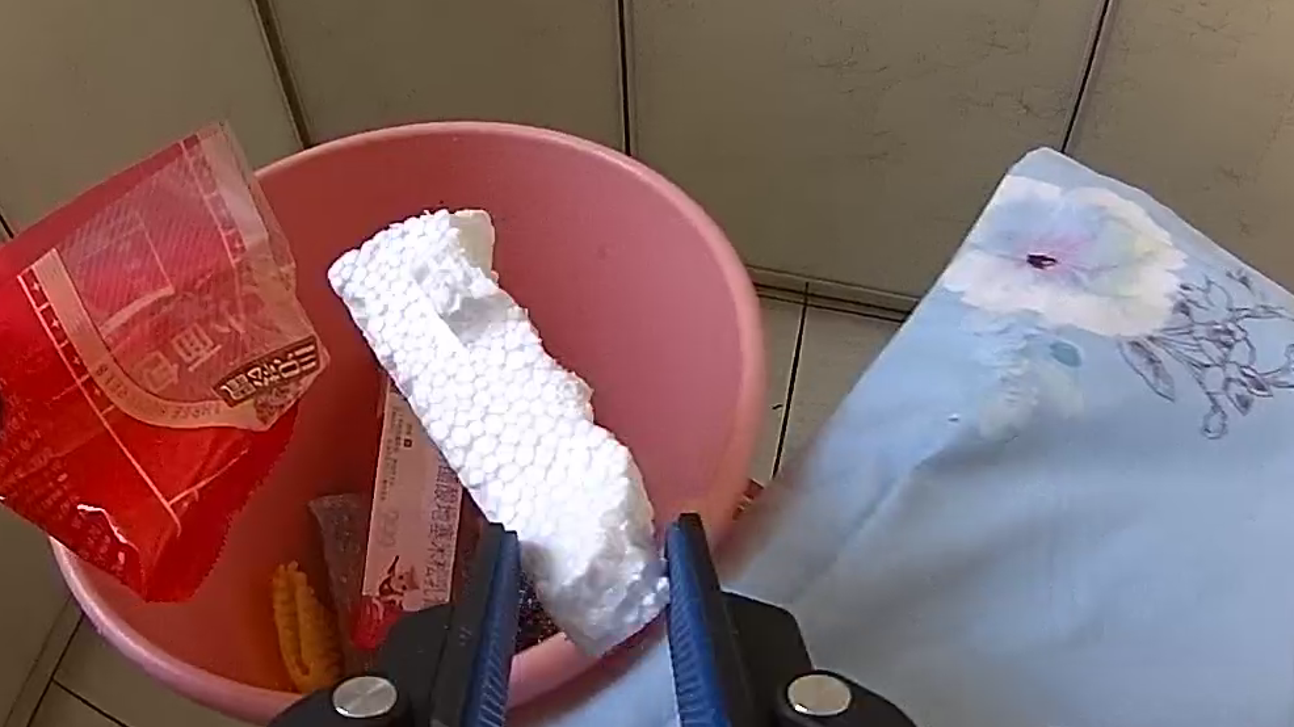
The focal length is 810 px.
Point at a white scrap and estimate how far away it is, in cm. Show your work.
Position in the image: (450, 337)
Edge pixels: (451, 466), (584, 384)
Apparent size = sqrt((584 - 451)^2 + (466 - 384)^2) = 156 px
Actual size: about 2.7 cm
Distance = focal length * actual size / apparent size = 810 * 2.7 / 156 = 14.0 cm
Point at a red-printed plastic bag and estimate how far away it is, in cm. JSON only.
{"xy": [143, 337], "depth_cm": 15.8}
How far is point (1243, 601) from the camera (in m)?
0.161
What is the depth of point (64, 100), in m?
0.534
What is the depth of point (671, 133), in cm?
73.2
